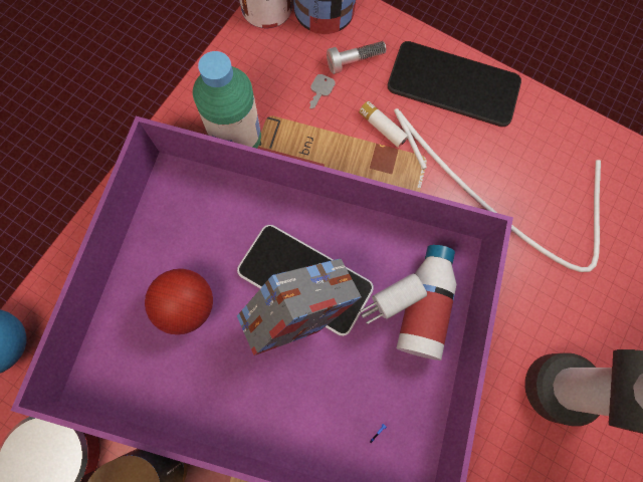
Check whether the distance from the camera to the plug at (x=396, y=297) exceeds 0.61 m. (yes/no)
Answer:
no
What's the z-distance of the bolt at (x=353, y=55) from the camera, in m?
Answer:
approximately 0.584 m
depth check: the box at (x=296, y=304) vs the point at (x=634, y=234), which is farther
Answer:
the point at (x=634, y=234)
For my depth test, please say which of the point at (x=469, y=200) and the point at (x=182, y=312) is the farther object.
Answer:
the point at (x=469, y=200)
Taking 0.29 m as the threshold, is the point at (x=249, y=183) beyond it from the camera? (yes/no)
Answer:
yes
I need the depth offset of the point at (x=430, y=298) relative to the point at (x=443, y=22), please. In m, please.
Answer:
approximately -1.207 m
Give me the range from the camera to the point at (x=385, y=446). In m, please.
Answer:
approximately 0.488 m
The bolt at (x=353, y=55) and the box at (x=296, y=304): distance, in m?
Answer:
approximately 0.340 m
